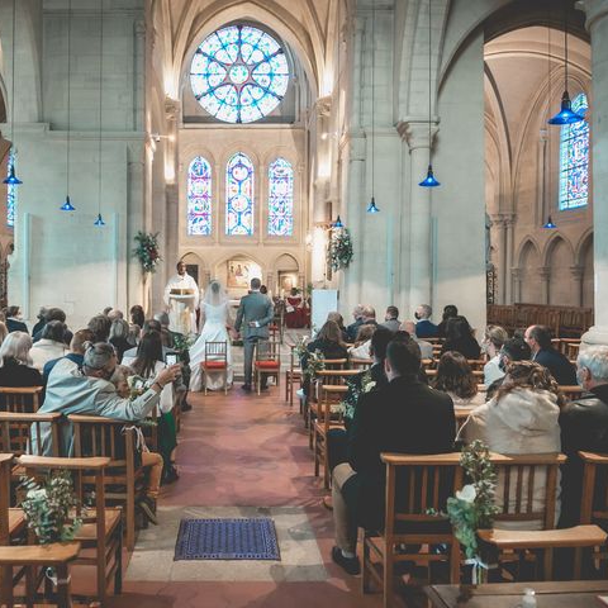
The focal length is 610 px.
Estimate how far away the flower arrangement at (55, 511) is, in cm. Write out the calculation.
Opposite edges: (50, 472), (67, 541)
Real size: about 26.2 cm
Size in the image = sqrt((67 - 50)^2 + (541 - 472)^2) = 71 px
Depth = focal length * real size / size in the image = 610 * 26.2 / 71 = 225.1 cm
